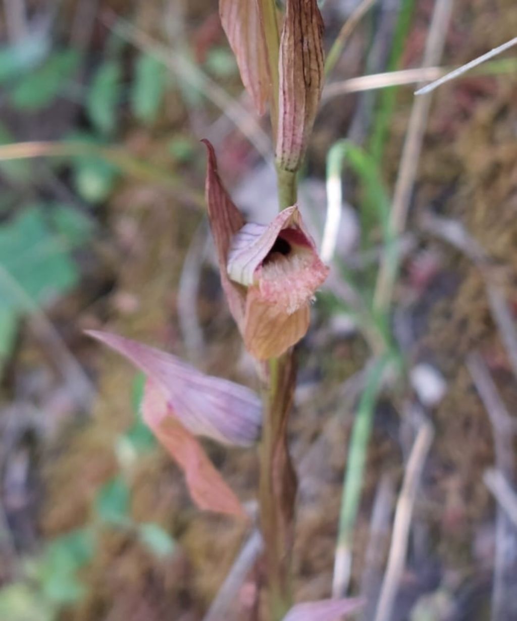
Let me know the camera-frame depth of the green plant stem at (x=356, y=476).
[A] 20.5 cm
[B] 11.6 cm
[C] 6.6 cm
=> A
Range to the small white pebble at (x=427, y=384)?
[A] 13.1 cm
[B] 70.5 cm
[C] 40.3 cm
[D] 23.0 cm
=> D
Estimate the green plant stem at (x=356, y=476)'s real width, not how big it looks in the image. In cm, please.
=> 0.3 cm.
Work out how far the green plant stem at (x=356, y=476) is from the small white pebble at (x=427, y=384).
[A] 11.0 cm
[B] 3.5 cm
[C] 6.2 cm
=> B
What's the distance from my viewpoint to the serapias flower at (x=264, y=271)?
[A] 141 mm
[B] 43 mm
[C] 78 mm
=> A
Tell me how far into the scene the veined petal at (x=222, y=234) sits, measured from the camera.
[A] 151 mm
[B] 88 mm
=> A
